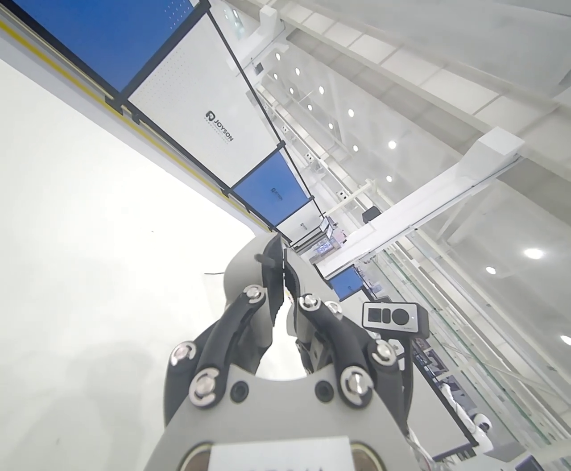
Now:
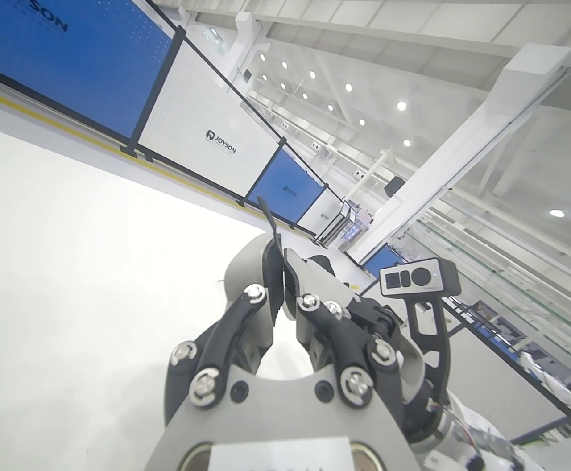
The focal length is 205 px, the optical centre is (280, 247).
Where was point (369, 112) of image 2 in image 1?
[363, 141]
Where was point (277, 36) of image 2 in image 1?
[296, 42]
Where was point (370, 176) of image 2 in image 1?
[352, 200]
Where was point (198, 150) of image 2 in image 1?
[192, 126]
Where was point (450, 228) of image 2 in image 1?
[408, 263]
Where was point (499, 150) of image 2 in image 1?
[464, 206]
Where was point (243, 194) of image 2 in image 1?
[230, 185]
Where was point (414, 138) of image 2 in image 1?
[396, 176]
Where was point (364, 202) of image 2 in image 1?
[342, 222]
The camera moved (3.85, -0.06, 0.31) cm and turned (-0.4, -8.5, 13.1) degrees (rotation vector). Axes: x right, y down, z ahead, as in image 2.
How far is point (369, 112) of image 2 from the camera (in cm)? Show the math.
In image 1: (363, 141)
Lens distortion: small
Without the rotation = (363, 141) rotated by (0.4, 8.5, -13.1) degrees = (372, 111)
Shift in x = 372 - 369 = 3 px, too small to triangulate
Estimated depth ≈ 395.3 cm
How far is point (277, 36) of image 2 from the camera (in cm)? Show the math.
In image 1: (296, 42)
Lens distortion: too large to triangulate
Estimated depth ≈ 427.2 cm
